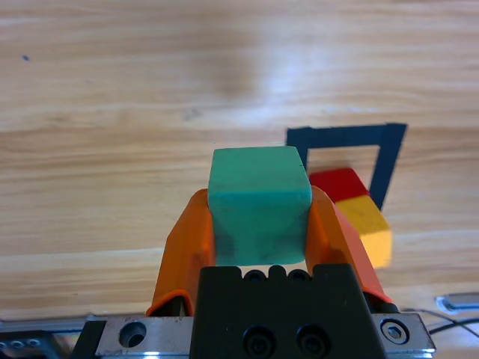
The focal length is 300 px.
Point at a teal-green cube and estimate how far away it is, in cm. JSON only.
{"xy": [258, 186], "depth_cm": 11.7}
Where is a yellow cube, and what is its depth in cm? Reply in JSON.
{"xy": [360, 209], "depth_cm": 22.2}
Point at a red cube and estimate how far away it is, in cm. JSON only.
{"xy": [341, 183], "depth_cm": 25.0}
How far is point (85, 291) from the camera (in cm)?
34.7
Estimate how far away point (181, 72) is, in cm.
21.6
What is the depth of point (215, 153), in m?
0.14
